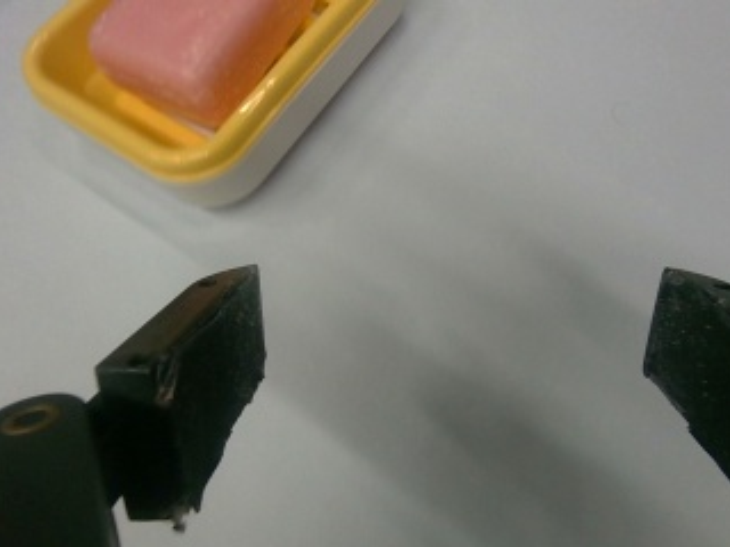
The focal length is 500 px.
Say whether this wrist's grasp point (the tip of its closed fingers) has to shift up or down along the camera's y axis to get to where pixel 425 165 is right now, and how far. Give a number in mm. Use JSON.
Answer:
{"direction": "up", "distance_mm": 49}

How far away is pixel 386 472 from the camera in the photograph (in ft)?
0.51

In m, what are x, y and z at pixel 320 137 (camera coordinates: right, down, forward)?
(-0.017, -0.055, 0.201)

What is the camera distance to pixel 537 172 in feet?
0.61

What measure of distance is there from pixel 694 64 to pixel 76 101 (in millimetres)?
237

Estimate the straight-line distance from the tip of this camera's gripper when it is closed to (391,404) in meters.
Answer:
0.06

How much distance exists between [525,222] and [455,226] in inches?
1.03

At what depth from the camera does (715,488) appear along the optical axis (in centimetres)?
14.2

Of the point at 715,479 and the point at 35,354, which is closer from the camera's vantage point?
the point at 715,479

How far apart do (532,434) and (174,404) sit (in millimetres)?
122

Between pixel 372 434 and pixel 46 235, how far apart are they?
14.6 centimetres

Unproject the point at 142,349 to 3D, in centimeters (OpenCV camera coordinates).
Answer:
(-3.0, 1.0, 6.9)

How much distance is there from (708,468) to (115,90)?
246 mm

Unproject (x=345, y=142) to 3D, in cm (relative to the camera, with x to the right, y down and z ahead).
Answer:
(-0.7, -5.2, 19.9)

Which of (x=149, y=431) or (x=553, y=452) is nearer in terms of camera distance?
(x=149, y=431)

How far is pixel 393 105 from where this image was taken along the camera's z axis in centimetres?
20.3

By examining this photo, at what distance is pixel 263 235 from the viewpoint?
0.19 meters

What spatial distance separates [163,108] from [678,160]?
0.640 feet

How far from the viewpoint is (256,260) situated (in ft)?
0.61

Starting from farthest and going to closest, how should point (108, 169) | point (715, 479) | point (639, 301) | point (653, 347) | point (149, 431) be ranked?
point (108, 169), point (639, 301), point (715, 479), point (653, 347), point (149, 431)

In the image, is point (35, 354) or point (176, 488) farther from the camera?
point (35, 354)

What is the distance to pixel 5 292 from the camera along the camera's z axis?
0.19 metres

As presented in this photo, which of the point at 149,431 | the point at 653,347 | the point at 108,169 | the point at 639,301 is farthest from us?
the point at 108,169

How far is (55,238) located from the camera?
19.9 cm

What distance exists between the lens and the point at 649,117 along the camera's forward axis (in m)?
0.19

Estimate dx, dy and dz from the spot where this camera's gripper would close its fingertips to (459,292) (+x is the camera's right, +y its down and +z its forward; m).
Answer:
(0.015, 0.000, 0.062)

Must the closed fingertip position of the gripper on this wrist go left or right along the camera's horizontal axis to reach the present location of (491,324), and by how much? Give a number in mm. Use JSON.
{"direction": "right", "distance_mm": 26}
